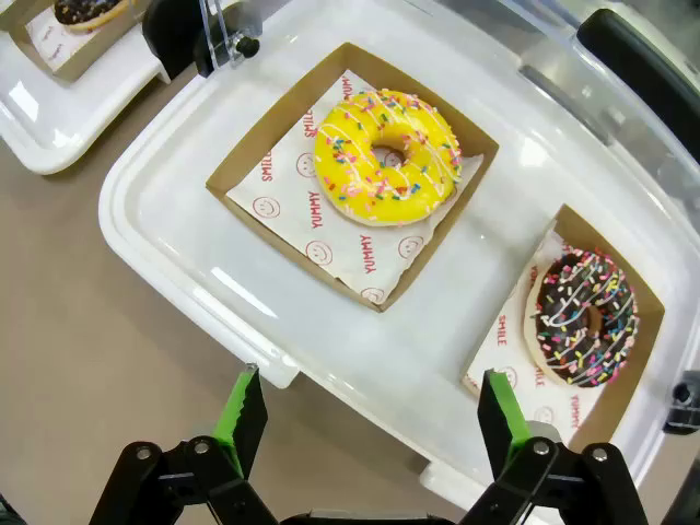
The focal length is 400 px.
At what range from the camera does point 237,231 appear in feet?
0.799

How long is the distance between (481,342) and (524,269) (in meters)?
0.056

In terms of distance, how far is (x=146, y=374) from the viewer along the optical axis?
23.4 centimetres

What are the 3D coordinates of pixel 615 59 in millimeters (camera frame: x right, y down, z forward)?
(70, -56, 77)

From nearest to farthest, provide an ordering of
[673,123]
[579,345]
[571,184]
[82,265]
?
1. [673,123]
2. [579,345]
3. [82,265]
4. [571,184]

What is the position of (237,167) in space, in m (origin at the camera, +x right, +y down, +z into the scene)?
(-0.071, -0.066, 0.238)

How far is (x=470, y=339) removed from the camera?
0.816ft

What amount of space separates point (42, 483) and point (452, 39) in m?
0.496

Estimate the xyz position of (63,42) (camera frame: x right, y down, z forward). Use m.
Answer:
(-0.270, -0.218, 0.257)

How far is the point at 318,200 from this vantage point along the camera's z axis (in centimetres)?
25.3

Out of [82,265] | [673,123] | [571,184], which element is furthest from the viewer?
[571,184]

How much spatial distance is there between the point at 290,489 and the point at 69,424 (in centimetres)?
16.7

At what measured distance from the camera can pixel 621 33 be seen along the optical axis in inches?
2.74

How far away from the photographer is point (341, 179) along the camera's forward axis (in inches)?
8.93

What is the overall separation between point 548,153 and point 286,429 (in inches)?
11.11

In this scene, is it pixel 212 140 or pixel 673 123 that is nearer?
pixel 673 123

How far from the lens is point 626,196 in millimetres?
284

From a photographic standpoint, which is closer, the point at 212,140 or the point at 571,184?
the point at 212,140

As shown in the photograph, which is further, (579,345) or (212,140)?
(212,140)

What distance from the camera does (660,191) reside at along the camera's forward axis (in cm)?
28.6

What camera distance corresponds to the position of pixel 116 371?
0.759 ft

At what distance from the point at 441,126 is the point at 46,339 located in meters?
0.315

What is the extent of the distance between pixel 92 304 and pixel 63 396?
0.073 meters
